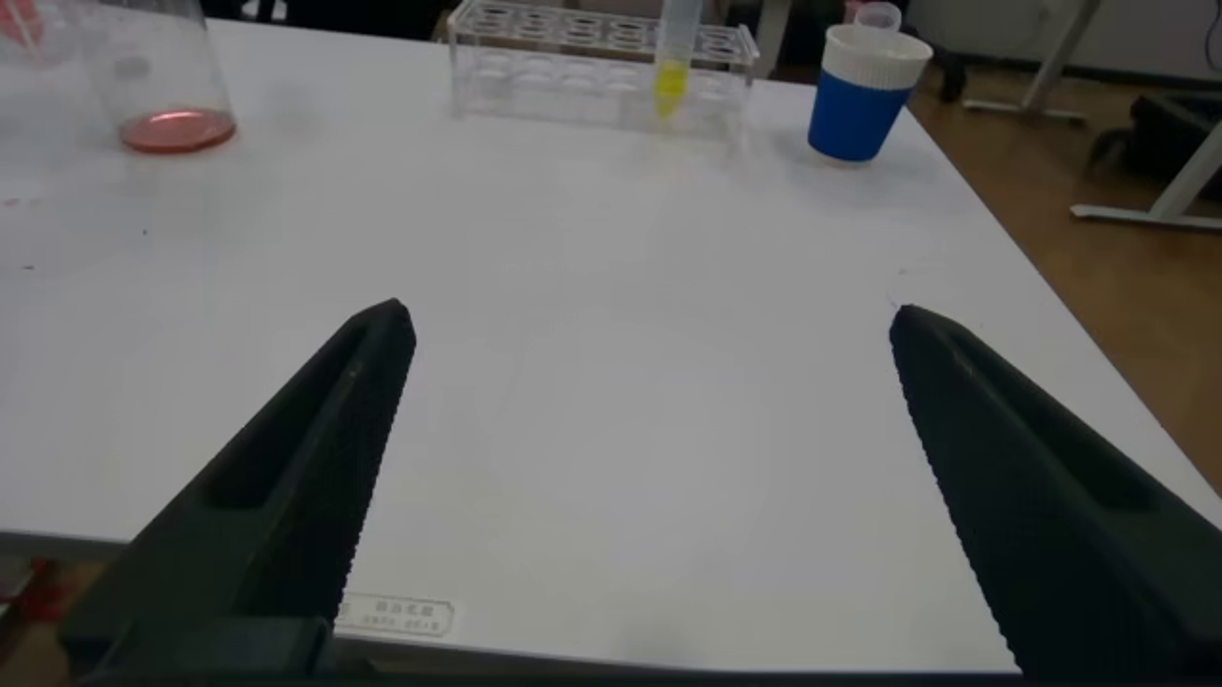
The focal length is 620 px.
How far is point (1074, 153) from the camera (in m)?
2.451
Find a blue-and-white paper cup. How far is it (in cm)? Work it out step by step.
Position in the image: (875, 58)
Edges: (817, 86), (905, 102)
Size in pixels = sqrt((905 - 817)^2 + (102 - 86)^2) = 89 px
Real size ≈ 6.6 cm
Depth = focal length * real size / size in pixels = 620 * 6.6 / 89 = 46.0 cm
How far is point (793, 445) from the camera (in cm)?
28.8
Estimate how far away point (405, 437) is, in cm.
27.1
